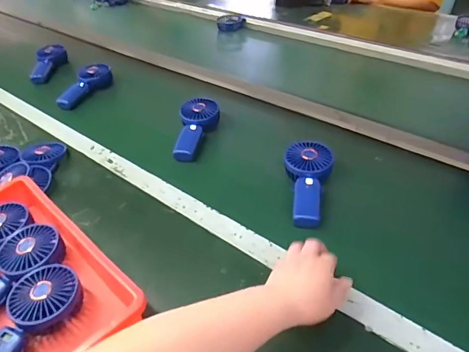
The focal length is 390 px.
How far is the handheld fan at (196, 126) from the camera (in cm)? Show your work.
Edge pixels: (202, 97), (191, 161)
Physical size: about 13.8 cm
Size in pixels = sqrt((202 - 191)^2 + (161 - 97)^2) = 65 px
Distance = focal length * physical size / size in pixels = 390 * 13.8 / 65 = 82.8 cm
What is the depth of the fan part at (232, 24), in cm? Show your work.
Edge pixels: (216, 23), (245, 21)
Physical size: about 10.6 cm
Size in pixels = sqrt((245 - 216)^2 + (23 - 21)^2) = 29 px
Distance = focal length * physical size / size in pixels = 390 * 10.6 / 29 = 142.6 cm
